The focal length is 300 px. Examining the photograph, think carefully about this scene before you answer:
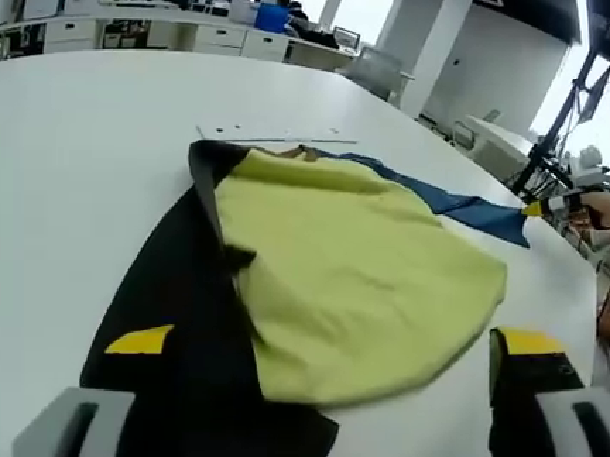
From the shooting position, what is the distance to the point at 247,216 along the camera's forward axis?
0.921 ft

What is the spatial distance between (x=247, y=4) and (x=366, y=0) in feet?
12.837

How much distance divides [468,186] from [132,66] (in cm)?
81.3

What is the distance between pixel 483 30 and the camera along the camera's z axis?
361.3cm

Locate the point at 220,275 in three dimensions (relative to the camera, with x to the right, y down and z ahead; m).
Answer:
(-0.059, 0.033, 0.202)

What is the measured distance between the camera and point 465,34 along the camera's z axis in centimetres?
389.2

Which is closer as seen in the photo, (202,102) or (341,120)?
(202,102)

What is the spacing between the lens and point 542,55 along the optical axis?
2.985 m

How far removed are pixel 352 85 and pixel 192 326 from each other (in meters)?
1.075

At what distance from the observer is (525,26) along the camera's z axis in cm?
300.3

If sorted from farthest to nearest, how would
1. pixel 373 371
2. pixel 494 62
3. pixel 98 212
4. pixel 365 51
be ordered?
pixel 494 62 → pixel 365 51 → pixel 98 212 → pixel 373 371

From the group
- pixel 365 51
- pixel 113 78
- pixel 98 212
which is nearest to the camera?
pixel 98 212

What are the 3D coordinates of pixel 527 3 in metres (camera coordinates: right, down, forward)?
(3.392, -3.475, 2.605)

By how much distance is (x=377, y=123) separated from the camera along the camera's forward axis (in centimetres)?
69.3

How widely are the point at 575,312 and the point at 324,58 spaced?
116.13 inches

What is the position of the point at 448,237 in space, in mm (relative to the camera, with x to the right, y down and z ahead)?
(178, 13, 343)

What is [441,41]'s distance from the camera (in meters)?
3.514

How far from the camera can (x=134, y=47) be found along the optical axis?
3.244 meters

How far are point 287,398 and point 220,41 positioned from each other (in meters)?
2.333

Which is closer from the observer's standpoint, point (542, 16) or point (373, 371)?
point (373, 371)

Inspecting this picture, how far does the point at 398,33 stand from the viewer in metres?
3.709

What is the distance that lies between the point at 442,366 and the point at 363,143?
441 mm

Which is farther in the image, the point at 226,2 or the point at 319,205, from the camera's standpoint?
the point at 226,2
